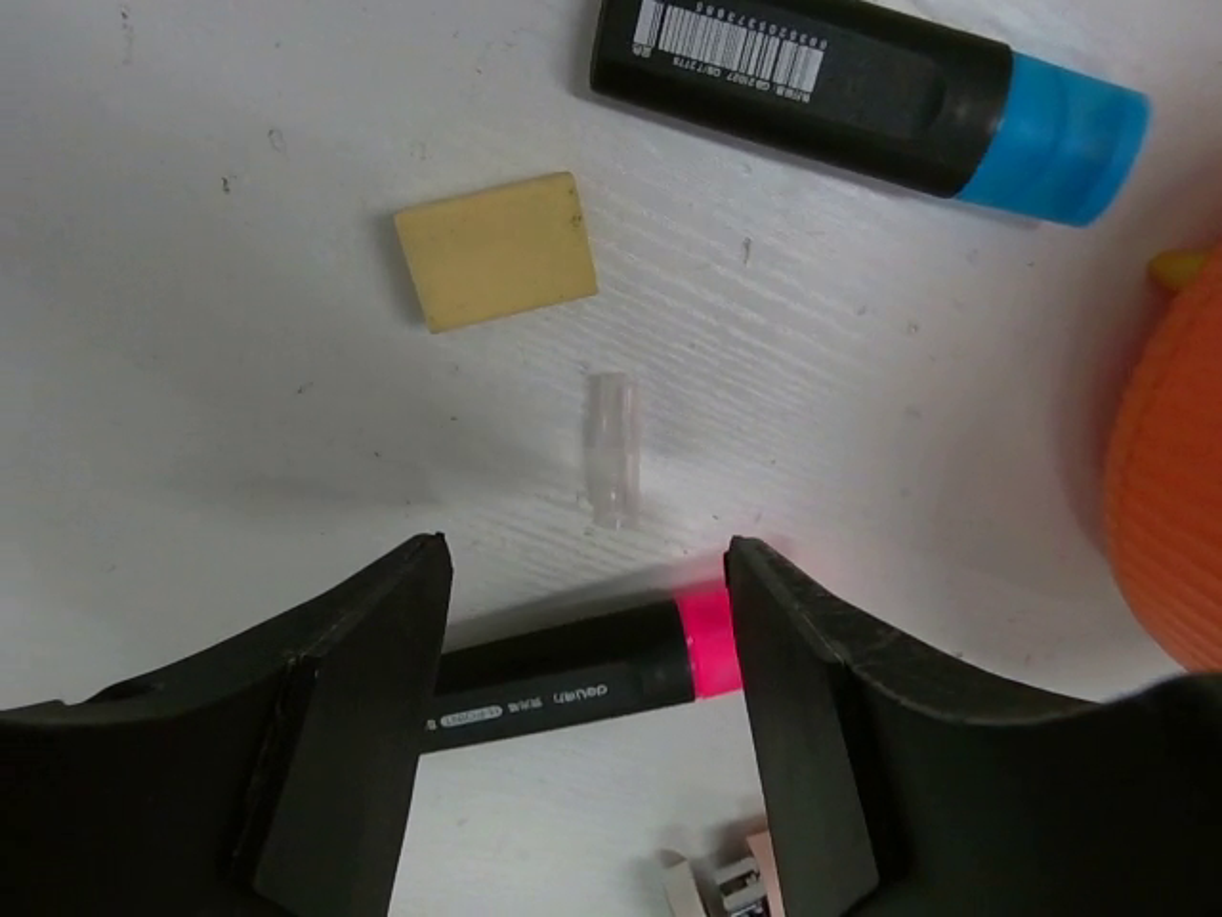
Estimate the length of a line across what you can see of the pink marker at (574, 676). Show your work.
True size ~ 2.4 cm
Opposite edges: (564, 621), (584, 722)
Apparent size = sqrt((584 - 564)**2 + (722 - 621)**2) = 103 px
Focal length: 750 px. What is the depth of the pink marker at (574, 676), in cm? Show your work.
Depth = focal length * true size / apparent size = 750 * 2.4 / 103 = 17.5 cm
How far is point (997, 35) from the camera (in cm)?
14.2
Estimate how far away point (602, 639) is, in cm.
16.9
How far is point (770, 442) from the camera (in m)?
0.169
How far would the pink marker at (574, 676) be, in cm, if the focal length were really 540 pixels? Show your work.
Depth = focal length * true size / apparent size = 540 * 2.4 / 103 = 12.6 cm
